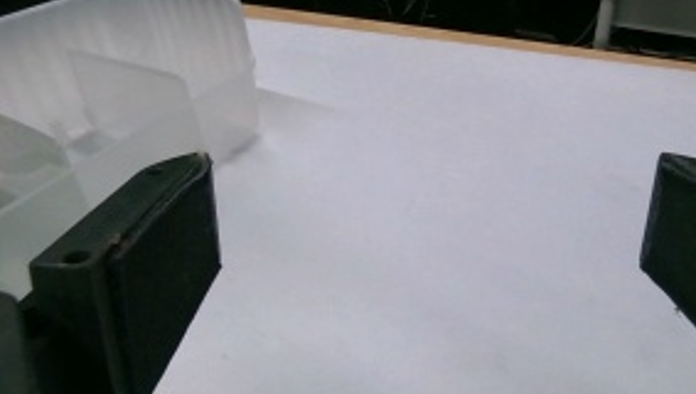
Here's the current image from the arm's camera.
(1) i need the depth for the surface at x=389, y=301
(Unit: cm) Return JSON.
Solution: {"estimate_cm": 24.4}
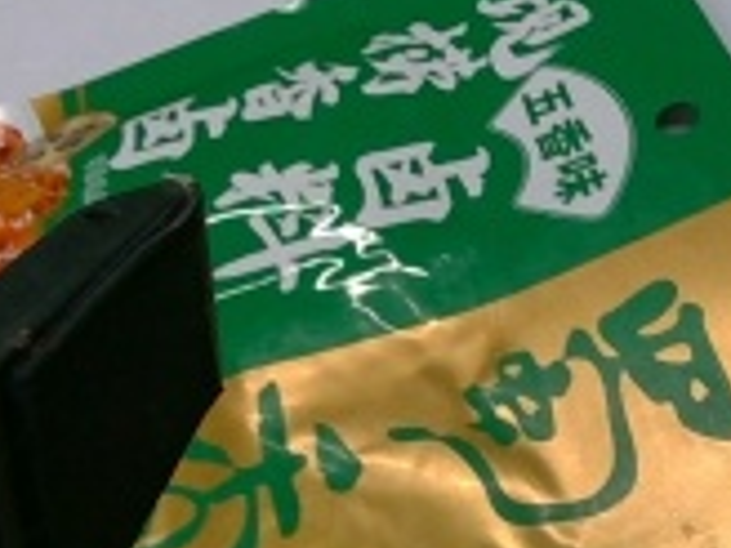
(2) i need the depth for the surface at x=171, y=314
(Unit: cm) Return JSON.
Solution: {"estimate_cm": 9.2}
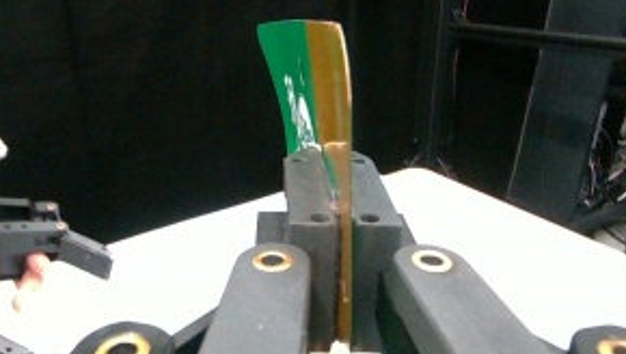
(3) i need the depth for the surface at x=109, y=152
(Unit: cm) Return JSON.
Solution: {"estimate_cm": 109.4}
